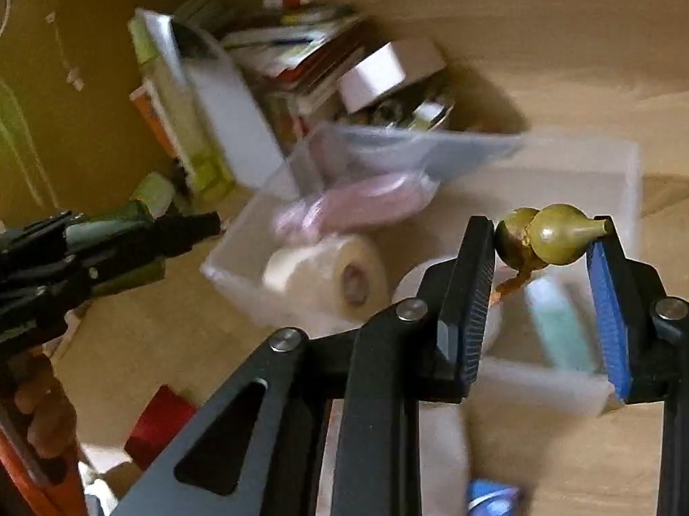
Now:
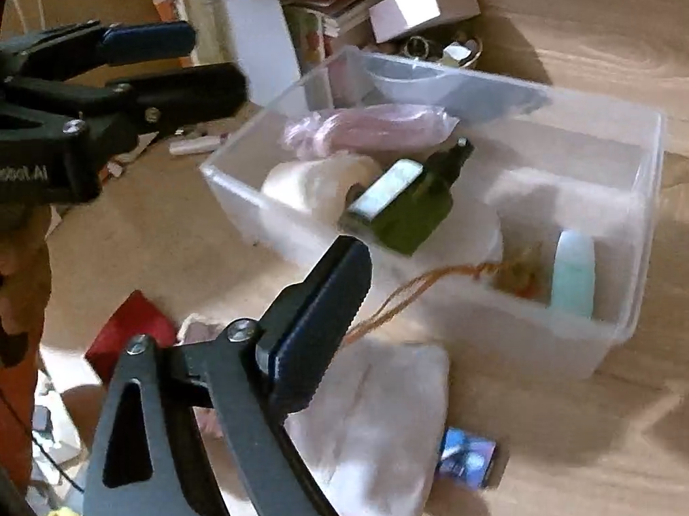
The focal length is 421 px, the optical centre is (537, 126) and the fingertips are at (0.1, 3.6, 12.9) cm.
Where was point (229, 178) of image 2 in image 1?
[230, 274]
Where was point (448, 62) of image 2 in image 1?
[420, 124]
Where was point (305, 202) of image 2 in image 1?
[304, 289]
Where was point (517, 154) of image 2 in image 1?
[501, 202]
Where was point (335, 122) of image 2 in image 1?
[320, 207]
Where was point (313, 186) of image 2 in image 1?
[309, 272]
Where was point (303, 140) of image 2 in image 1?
[293, 228]
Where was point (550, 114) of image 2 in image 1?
[528, 156]
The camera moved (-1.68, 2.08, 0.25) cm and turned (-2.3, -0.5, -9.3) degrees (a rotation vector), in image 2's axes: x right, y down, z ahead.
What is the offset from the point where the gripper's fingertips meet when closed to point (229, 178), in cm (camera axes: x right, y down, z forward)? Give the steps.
Same point in image 1: (230, 274)
Lens distortion: too large to triangulate
Depth by eye: about 19.3 cm
Right of the camera: about -17.7 cm
Down from the camera: about 3.0 cm
From the fingertips = (right, down, depth) - fingertips = (-17.7, 3.0, 19.3) - (0.1, 3.6, 12.9) = (-17.8, -0.6, 6.4) cm
Between the fingers? no
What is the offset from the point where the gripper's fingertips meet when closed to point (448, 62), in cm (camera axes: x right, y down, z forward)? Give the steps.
Same point in image 1: (420, 124)
Lens distortion: small
Corrected for the turn = (420, 124) rotated by (2.3, 0.5, 9.3) degrees = (427, 89)
Shift in y = 89 - 62 = 27 px
Pixels from centre = 89 - 126 = -37 px
Depth = (focal length * move down - pixels from centre * move ahead) / shift = (421 * 2.08 - (-37) * 0.25) / 27 = (875.68 - (-9.25)) / 27 = 884.93 / 27 = 32.8 cm
Right of the camera: about -7.1 cm
Down from the camera: about -5.2 cm
From the fingertips = (right, down, depth) - fingertips = (-7.1, -5.2, 32.8) - (0.1, 3.6, 12.9) = (-7.2, -8.8, 19.9) cm
Between the fingers? no
